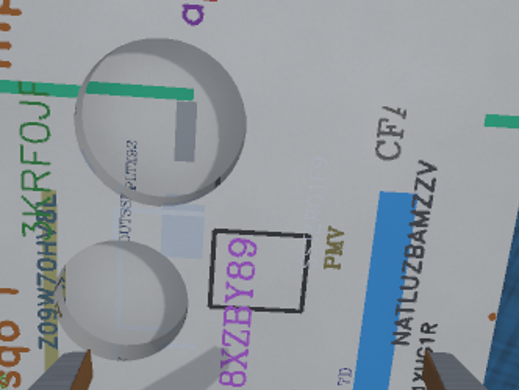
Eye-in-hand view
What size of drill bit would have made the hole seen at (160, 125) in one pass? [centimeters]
4.3 cm
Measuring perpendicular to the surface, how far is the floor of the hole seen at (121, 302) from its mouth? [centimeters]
0.8 cm
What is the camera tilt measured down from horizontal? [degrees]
72 deg
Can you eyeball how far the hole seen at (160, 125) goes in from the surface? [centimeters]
0.8 cm
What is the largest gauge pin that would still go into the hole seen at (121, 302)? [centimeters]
3.6 cm
